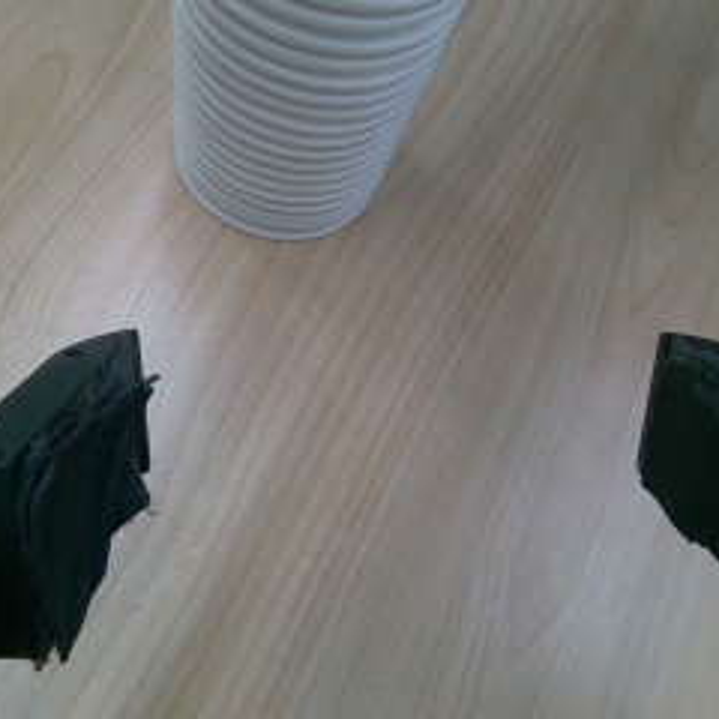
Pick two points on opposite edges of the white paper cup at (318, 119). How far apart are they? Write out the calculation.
Actual size: about 6.9 cm
Endpoints: (175, 119), (408, 119)
Apparent size = 408 - 175 = 233 px
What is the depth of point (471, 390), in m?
0.210
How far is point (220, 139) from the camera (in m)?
0.180
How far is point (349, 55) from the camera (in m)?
0.143
